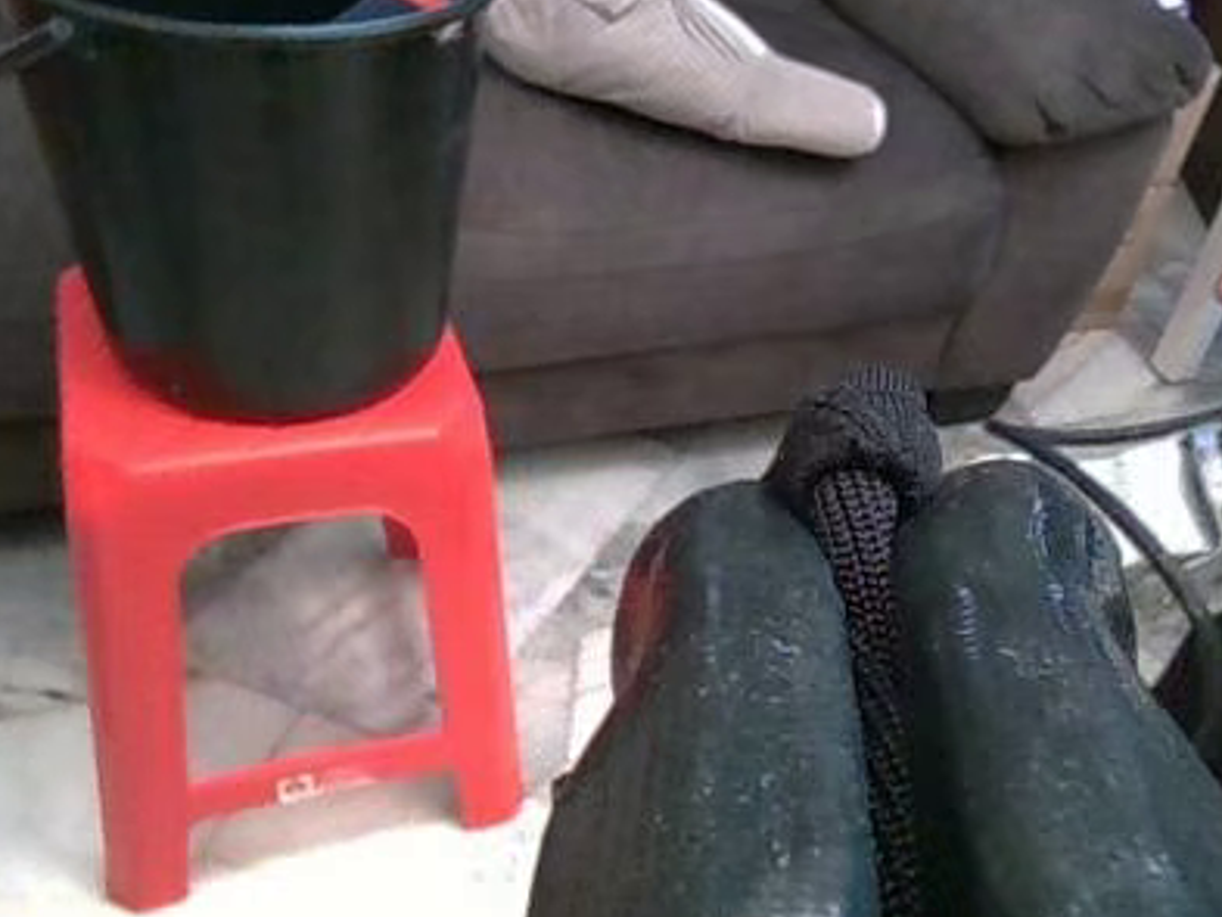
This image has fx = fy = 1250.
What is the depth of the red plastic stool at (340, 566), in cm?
80.8
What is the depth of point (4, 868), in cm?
93.4
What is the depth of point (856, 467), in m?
0.09
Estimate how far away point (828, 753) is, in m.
0.06
